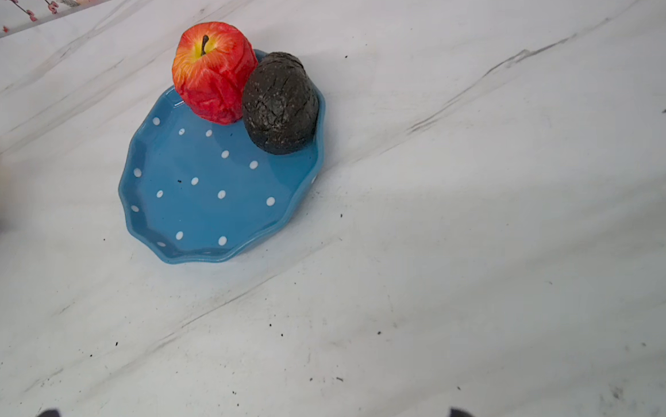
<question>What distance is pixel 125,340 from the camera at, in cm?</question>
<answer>28.8 cm</answer>
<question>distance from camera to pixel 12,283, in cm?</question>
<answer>34.2 cm</answer>
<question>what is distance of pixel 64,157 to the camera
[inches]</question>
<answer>15.8 in</answer>
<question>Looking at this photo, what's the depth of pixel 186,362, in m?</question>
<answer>0.269 m</answer>
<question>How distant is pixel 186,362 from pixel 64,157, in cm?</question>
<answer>29.3 cm</answer>
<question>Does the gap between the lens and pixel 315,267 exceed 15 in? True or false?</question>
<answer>false</answer>
